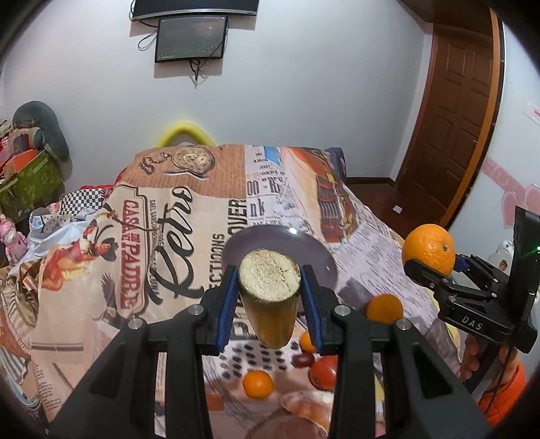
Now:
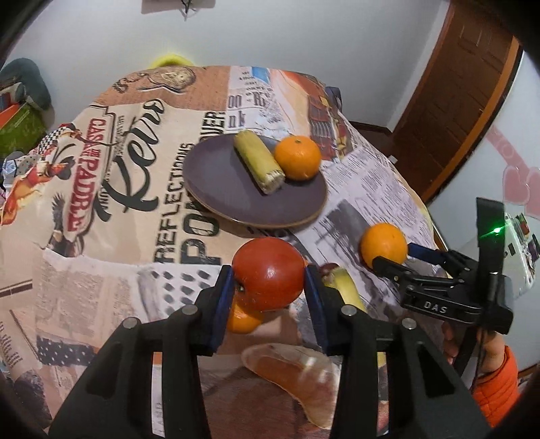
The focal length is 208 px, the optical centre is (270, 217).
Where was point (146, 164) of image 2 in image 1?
[186, 255]
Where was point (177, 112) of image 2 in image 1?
[204, 200]
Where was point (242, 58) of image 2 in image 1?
[250, 126]
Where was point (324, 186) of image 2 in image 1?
[335, 268]
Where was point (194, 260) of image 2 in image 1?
[240, 337]
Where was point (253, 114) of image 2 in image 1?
[270, 202]
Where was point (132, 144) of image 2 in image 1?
[170, 234]
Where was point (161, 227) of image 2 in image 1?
hidden
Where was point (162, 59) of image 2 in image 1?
[176, 126]
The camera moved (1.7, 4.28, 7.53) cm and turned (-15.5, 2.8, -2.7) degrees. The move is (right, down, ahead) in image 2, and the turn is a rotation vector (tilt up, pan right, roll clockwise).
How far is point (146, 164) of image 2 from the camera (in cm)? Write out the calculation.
Same point in image 1: (186, 255)
Lens distortion: too large to triangulate
Estimated depth ≈ 25.4 cm
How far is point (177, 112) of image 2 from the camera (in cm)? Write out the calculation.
Same point in image 1: (204, 200)
Lens distortion: too large to triangulate
Estimated depth ≈ 34.6 cm
